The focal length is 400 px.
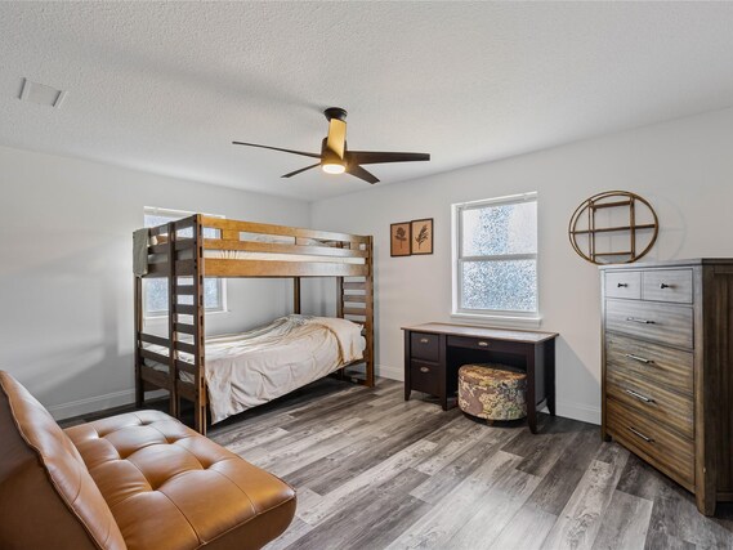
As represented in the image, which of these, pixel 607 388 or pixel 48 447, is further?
pixel 607 388

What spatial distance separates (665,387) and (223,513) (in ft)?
7.69

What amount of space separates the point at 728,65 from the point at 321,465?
3.24m

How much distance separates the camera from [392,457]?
2662 millimetres

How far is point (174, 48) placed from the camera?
1.95m

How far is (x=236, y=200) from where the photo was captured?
4.72 metres

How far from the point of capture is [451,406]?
3.61m

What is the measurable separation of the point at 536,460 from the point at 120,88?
3.40 meters

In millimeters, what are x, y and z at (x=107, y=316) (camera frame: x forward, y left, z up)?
(3739, 2387, -381)

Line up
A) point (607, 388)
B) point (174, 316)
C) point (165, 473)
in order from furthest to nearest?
1. point (174, 316)
2. point (607, 388)
3. point (165, 473)

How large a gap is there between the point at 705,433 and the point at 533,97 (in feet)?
6.71

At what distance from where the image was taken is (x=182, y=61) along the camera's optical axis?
206cm

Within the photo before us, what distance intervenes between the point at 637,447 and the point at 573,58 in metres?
2.31

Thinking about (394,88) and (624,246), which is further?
(624,246)

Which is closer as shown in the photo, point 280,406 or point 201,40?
point 201,40

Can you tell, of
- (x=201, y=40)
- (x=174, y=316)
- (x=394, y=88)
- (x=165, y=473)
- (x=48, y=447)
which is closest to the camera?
(x=48, y=447)

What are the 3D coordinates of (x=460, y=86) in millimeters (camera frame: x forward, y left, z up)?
(2326, -545, 1087)

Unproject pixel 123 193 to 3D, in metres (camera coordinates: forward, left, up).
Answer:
(3.84, 2.30, 0.77)

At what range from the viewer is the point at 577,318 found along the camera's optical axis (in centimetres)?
328

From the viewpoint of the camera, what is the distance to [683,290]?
2.12 meters

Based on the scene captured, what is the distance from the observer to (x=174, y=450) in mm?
1773

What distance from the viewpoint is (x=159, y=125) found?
2.84 meters

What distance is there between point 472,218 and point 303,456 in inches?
106
